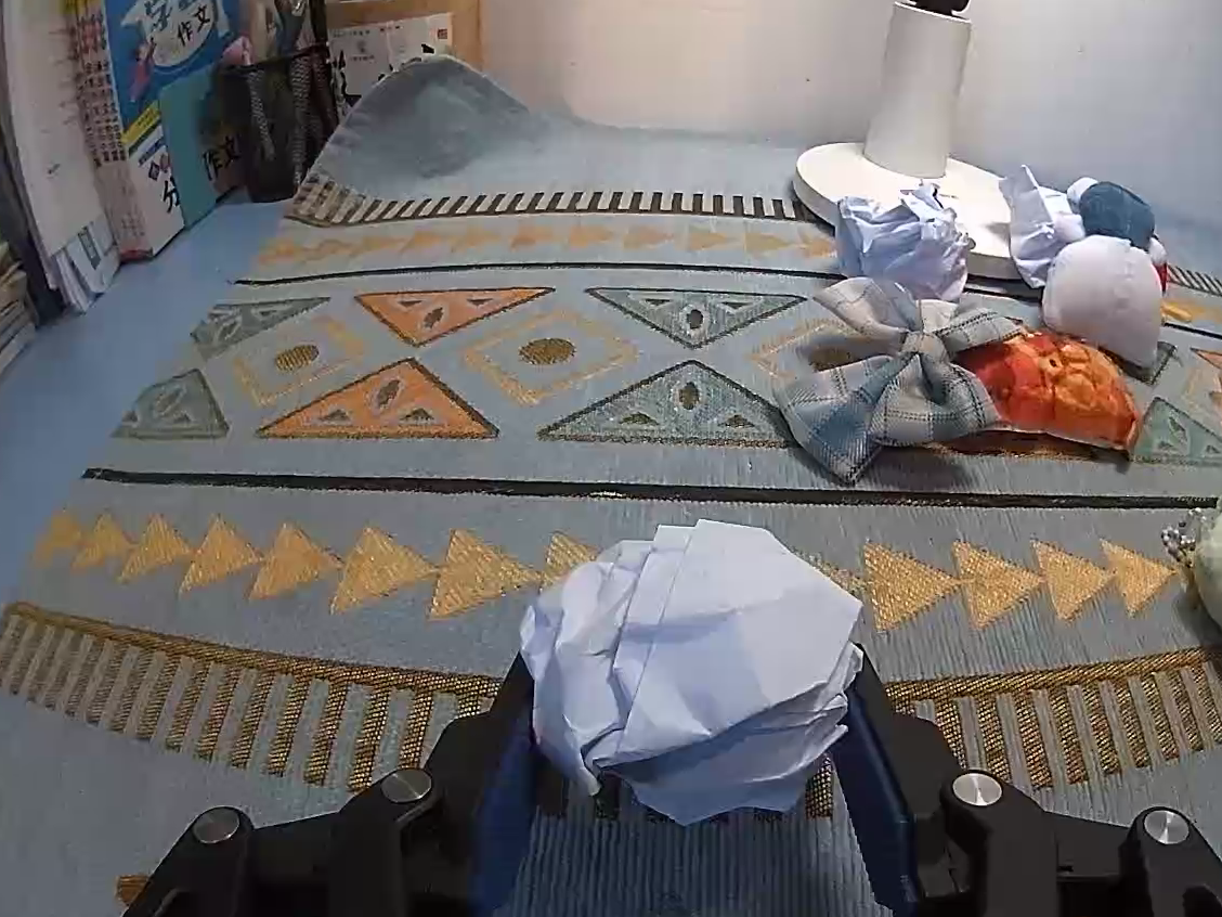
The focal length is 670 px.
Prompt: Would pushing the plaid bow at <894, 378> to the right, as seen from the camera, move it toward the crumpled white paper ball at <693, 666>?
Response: no

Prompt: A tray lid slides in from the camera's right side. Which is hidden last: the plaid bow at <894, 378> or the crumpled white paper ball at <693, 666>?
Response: the crumpled white paper ball

